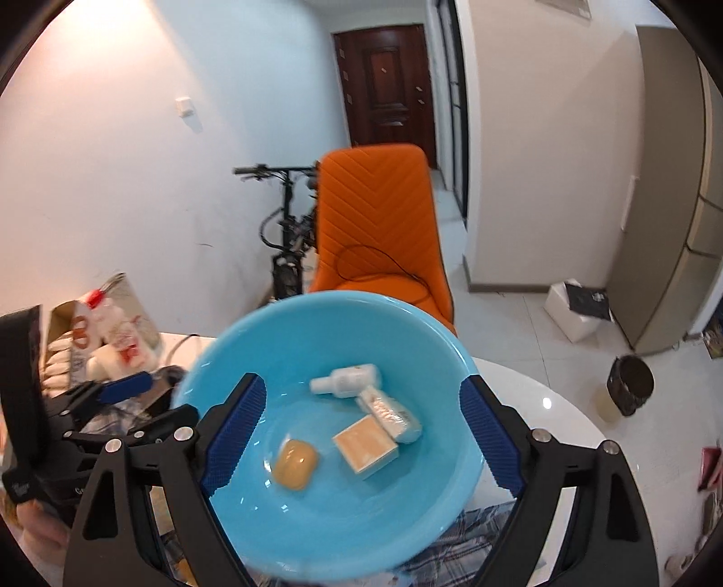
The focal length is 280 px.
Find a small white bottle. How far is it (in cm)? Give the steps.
Position in the image: (348, 379)
Edges: (341, 368), (347, 398)
Size in pixels = √((347 − 341)² + (398 − 368)²) = 31 px
True size ≈ 3.9 cm
Distance = focal length × true size / size in pixels = 280 × 3.9 / 31 = 35.2 cm
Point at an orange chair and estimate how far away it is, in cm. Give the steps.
Position in the image: (380, 226)
Edges: (315, 246), (439, 239)
Size in pixels = √((439 − 315)² + (246 − 239)²) = 124 px
True size ≈ 41.8 cm
Distance = focal length × true size / size in pixels = 280 × 41.8 / 124 = 94.4 cm
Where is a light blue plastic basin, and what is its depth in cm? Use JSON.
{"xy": [253, 352], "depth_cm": 32.3}
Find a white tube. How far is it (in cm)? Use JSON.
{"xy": [393, 413], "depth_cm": 27.8}
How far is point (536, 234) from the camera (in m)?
1.210
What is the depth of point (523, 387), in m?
0.325
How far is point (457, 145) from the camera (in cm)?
224.0
